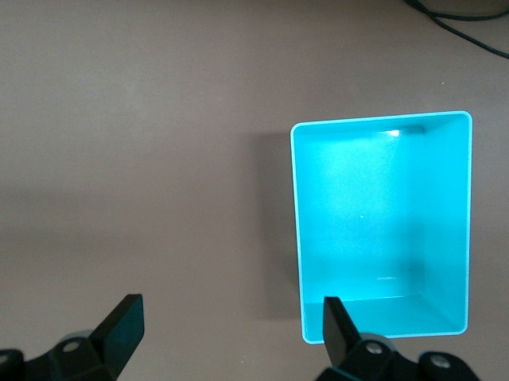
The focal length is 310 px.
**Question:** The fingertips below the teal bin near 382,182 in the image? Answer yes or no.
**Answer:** yes

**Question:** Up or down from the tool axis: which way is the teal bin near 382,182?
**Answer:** up

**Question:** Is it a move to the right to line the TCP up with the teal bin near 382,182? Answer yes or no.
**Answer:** yes

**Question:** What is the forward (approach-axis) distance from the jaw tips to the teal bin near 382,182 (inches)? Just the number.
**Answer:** 13.9

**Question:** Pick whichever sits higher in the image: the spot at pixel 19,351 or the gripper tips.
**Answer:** the gripper tips

